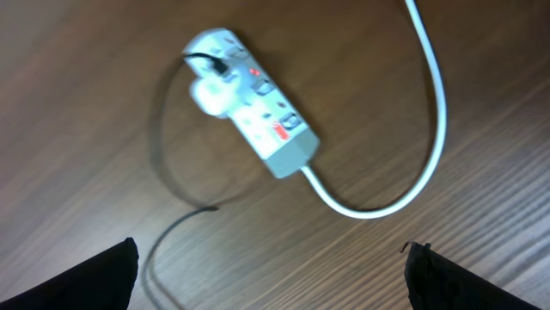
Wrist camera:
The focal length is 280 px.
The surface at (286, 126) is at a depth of 0.33 metres.
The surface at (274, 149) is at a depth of 0.33 metres.
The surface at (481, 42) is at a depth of 0.32 metres.
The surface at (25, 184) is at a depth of 0.43 metres.
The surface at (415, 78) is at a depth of 0.33 metres.
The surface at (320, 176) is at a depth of 0.34 metres.
